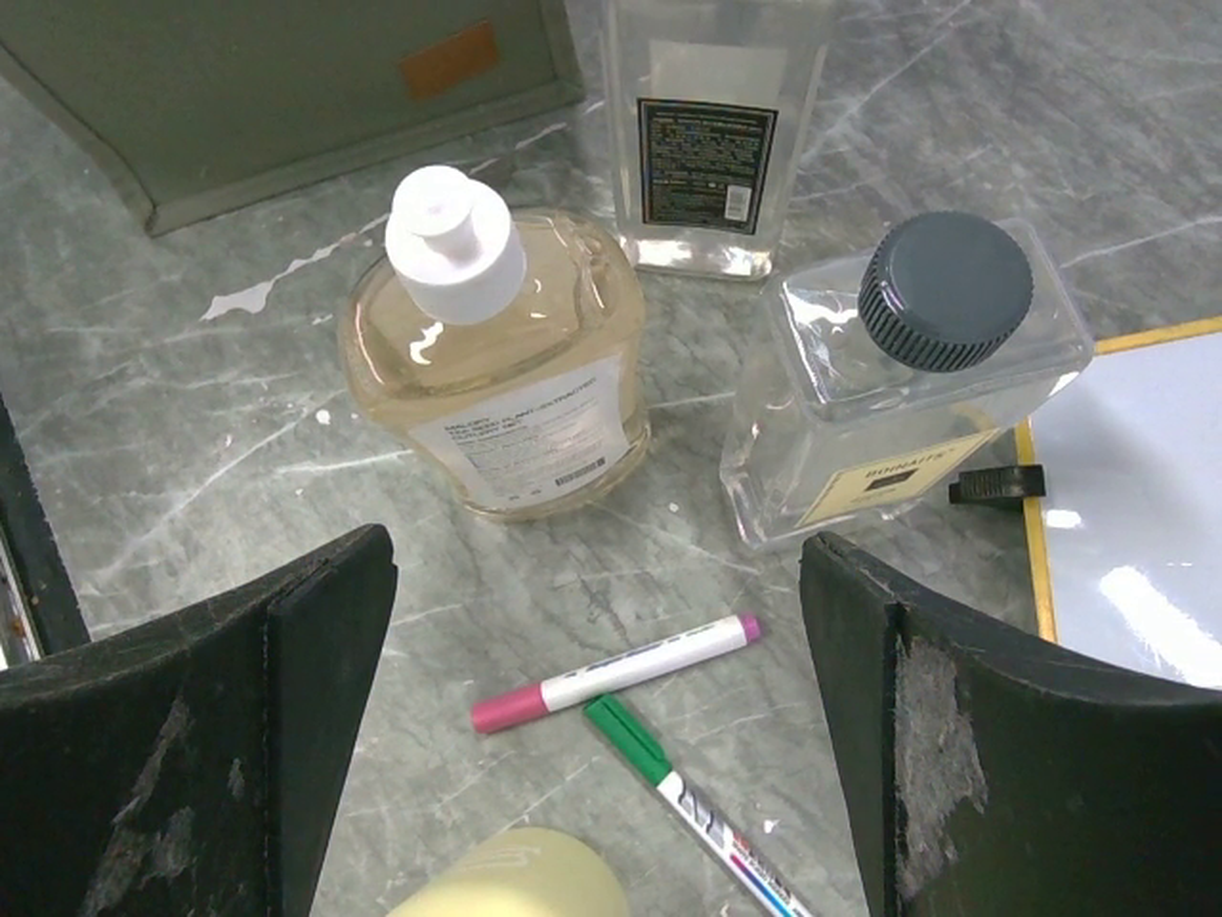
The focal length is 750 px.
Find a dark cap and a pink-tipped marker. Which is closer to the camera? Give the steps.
Dark cap: pixel (944, 300), depth: about 16.4 cm
Pink-tipped marker: pixel (728, 635), depth: about 30.7 cm
Compare the depths: 16.4 < 30.7
Closer: dark cap
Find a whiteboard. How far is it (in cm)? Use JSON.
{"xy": [1127, 564], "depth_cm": 27.7}
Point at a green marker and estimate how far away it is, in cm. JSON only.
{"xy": [608, 715], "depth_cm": 29.9}
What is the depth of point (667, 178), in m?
0.304
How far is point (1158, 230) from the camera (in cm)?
36.8
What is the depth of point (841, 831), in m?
0.291
